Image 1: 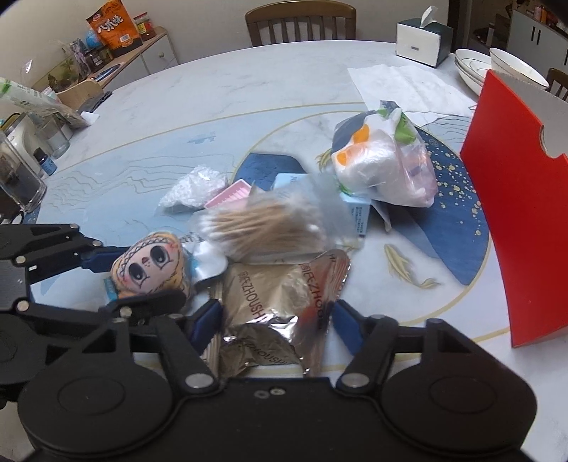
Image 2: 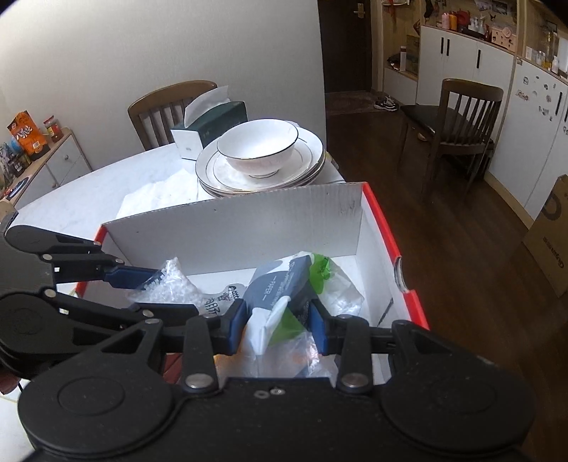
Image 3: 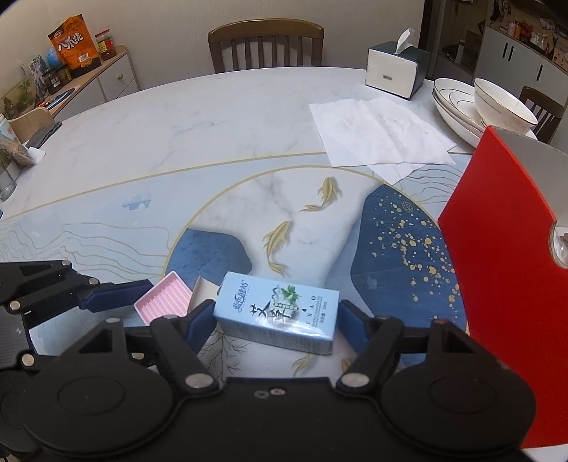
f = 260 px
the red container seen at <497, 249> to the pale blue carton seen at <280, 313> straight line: 14.8 cm
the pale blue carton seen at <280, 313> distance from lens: 12.8 cm
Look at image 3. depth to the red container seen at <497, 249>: 13.1 cm
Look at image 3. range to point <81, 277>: 13.9 cm
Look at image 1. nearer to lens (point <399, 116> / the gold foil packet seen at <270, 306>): the gold foil packet seen at <270, 306>
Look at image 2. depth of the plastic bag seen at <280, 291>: 12.7 cm
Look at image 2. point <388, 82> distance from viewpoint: 228.3 cm
